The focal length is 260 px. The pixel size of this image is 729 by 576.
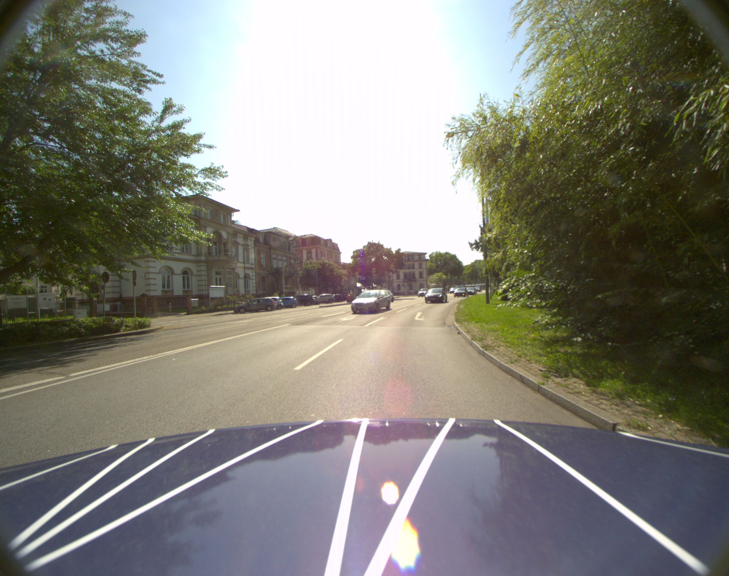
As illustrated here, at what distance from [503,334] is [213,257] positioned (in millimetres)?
36313

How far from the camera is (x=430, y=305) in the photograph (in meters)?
23.4

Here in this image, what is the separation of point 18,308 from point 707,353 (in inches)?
1083

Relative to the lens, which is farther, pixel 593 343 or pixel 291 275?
pixel 291 275

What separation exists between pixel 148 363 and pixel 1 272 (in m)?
12.6

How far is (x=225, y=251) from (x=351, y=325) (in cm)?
3277

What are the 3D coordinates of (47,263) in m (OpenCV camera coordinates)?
(-13.27, -1.15, 10.65)

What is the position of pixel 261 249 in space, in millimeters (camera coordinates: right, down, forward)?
(-18544, -7453, 45570)

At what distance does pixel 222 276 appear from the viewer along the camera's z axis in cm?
3495

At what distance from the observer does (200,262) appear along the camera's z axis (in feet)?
107

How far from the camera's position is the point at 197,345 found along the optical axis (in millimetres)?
8771

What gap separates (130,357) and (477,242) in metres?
22.6

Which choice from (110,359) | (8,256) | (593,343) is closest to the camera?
(593,343)

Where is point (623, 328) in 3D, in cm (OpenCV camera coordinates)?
(498, 72, 495)

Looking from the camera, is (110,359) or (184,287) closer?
(110,359)

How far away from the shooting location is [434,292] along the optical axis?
28.0 metres

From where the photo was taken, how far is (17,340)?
30.8ft

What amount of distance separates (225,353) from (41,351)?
25.8ft

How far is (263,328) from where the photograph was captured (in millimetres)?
12344

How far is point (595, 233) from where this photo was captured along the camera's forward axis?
5.42 m

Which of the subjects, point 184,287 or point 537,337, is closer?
point 537,337

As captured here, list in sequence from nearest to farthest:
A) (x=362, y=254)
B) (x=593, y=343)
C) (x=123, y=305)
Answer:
(x=593, y=343) < (x=123, y=305) < (x=362, y=254)

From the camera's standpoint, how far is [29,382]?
217 inches
